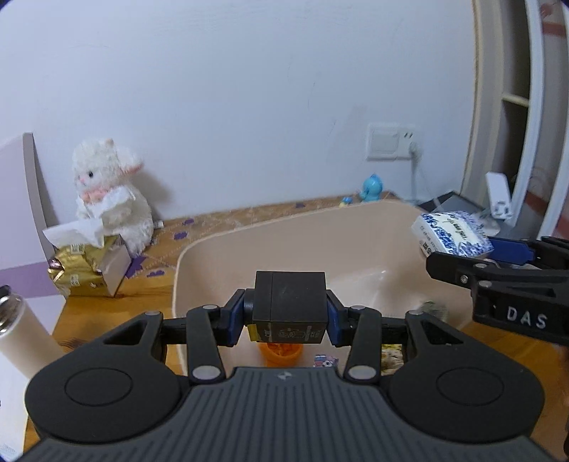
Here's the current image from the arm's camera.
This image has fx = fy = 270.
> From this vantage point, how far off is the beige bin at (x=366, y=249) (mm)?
359 mm.
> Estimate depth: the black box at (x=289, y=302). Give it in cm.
12.6 cm.
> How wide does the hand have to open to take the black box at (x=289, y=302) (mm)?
35 mm.
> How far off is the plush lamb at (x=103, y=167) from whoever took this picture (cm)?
37.2 cm.
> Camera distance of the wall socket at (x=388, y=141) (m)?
0.591 m.
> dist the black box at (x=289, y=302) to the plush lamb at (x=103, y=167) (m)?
0.428 m.
